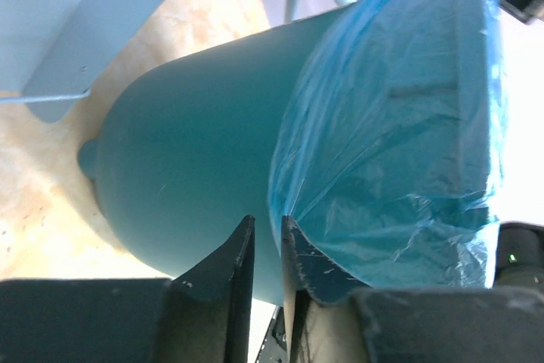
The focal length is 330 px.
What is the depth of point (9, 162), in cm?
22.0
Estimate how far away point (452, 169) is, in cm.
11.6
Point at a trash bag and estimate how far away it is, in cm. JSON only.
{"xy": [386, 174], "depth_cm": 12.7}
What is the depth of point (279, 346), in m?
0.570
